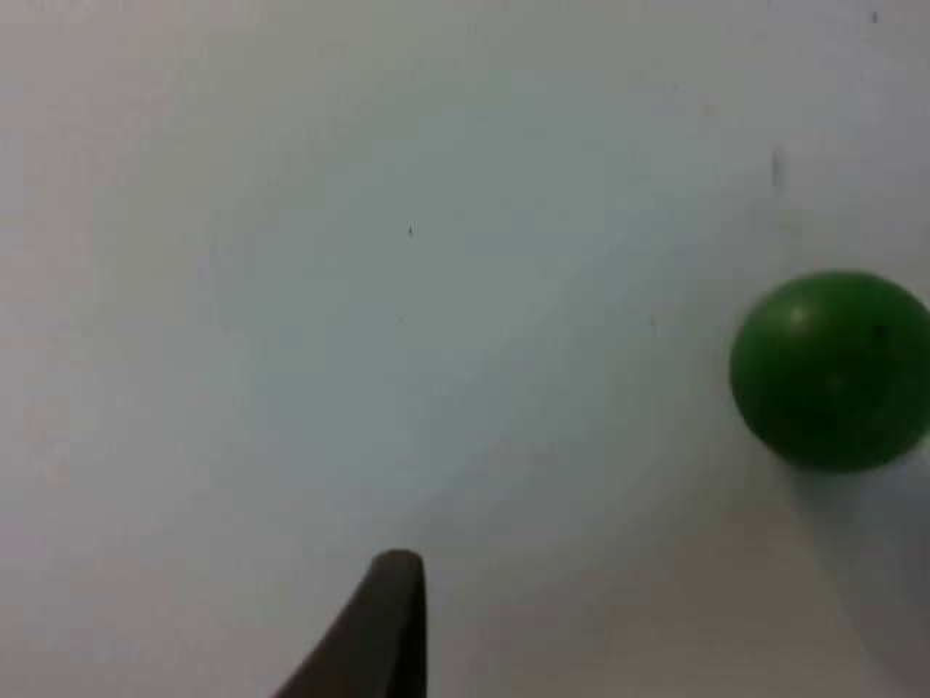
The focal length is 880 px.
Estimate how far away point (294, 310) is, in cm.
22.0
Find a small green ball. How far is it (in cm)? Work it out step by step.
Pixel: (833, 370)
Edges: (829, 271), (829, 471)
Apparent span = 471 - 271 = 200 px
Real span ≈ 4.1 cm
Distance = focal length · real span / apparent span = 880 · 4.1 / 200 = 18.0 cm
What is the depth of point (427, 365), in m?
0.215
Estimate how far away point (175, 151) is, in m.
0.236
